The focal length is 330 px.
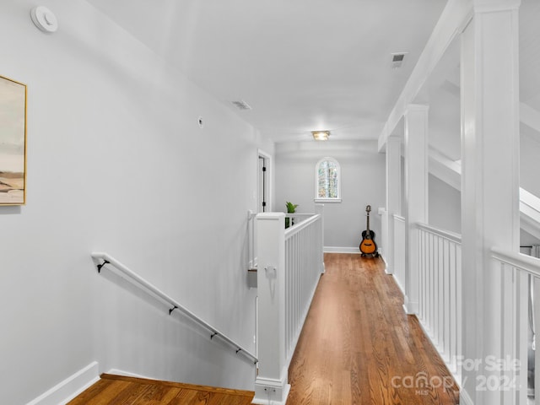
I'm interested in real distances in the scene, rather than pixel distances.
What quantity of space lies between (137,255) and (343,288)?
2.75m

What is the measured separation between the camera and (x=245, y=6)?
2.14m

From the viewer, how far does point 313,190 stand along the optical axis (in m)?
7.48

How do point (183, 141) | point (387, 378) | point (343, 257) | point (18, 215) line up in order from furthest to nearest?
point (343, 257) → point (183, 141) → point (387, 378) → point (18, 215)

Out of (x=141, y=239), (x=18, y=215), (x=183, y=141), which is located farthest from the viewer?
(x=183, y=141)

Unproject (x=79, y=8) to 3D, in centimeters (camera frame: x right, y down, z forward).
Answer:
(-118, -120, 206)

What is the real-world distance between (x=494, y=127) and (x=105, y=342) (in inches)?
104

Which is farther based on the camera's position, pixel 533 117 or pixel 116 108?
pixel 533 117

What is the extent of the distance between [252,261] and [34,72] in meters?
4.19

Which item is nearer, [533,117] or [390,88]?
[533,117]

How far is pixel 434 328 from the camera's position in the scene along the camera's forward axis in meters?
2.69

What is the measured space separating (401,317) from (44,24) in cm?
358

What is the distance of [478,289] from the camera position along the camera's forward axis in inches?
64.8

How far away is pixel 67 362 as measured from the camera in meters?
1.95

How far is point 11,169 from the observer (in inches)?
64.3

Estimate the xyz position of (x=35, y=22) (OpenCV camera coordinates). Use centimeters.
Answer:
(-124, -95, 177)

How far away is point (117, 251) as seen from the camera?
7.77ft

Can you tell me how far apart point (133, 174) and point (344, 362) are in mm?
2102

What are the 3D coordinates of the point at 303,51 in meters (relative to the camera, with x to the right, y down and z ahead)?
(0.28, -1.27, 2.79)

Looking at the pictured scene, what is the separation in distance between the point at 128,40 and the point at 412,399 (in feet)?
10.2

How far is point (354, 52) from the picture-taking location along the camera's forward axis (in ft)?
9.28

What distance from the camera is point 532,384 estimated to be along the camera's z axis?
3064mm

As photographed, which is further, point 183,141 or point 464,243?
point 183,141
